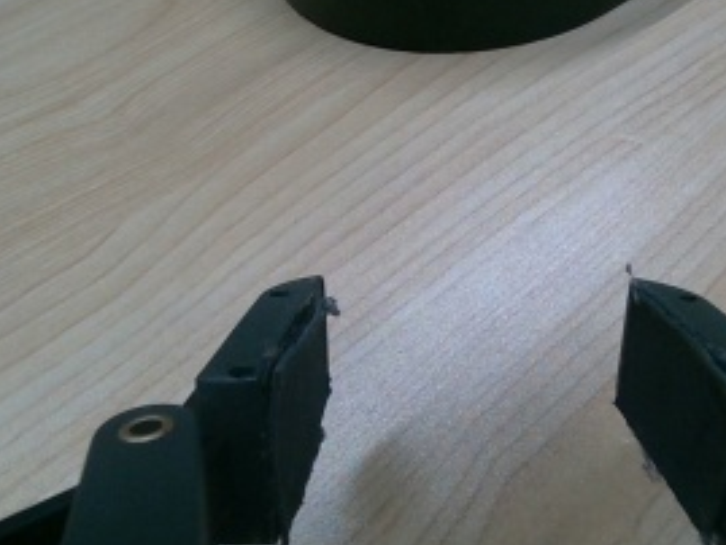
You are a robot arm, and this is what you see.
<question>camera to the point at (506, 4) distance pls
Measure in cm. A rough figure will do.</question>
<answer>17 cm</answer>
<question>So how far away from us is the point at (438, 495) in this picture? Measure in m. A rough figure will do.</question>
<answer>0.11 m</answer>
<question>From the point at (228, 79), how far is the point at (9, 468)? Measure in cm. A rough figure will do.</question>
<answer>13 cm</answer>
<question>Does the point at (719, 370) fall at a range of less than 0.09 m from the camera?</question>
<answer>Yes</answer>
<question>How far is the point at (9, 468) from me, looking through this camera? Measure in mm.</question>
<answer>133 mm</answer>
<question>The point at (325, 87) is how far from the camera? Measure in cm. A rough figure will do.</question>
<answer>19 cm</answer>
